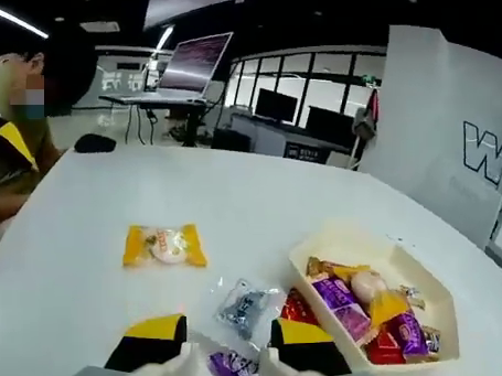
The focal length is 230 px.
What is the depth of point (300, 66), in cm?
368.8
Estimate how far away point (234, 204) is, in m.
0.341
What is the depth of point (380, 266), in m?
0.248
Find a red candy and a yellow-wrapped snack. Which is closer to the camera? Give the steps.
Red candy: at (296, 309), depth ~ 16.4 cm
Yellow-wrapped snack: at (171, 246), depth ~ 19.8 cm
Compare the depths: 16.4 < 19.8
Closer: red candy
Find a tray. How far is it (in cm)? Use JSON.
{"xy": [342, 243], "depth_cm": 25.9}
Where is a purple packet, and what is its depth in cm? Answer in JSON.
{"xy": [333, 290], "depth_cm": 17.0}
